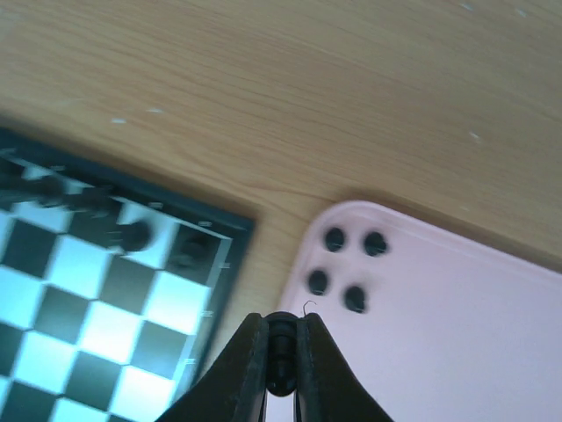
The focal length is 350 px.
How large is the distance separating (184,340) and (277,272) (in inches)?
2.78

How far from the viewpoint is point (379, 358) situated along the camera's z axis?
22.3cm

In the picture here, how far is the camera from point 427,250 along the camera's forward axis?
0.726ft

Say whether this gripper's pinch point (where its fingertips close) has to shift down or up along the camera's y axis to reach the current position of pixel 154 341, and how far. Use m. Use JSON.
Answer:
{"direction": "down", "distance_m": 0.046}

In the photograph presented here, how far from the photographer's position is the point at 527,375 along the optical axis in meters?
0.224

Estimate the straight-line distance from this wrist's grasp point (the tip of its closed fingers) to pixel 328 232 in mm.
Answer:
125

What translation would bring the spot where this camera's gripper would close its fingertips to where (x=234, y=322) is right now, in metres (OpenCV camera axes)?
(-0.032, 0.039, 0.130)

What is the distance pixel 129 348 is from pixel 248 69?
190 millimetres

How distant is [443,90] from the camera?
22.2 cm

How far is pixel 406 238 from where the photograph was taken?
22.1 cm

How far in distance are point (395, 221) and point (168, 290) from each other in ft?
0.482

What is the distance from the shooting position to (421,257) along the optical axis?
0.726 feet

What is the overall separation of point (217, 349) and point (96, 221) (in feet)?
0.363

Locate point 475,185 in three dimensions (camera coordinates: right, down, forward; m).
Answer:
(0.127, -0.017, 0.223)

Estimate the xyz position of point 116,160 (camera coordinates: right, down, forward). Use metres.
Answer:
(-0.107, -0.032, 0.222)

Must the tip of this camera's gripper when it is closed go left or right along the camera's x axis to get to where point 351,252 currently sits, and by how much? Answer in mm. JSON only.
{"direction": "right", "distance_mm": 44}

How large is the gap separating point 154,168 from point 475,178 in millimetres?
209

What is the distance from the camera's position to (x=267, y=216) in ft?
0.733

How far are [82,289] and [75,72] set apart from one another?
0.139m

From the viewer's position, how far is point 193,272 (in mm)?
207

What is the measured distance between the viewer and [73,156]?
206 mm

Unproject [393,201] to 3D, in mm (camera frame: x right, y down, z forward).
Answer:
(73, -6, 224)
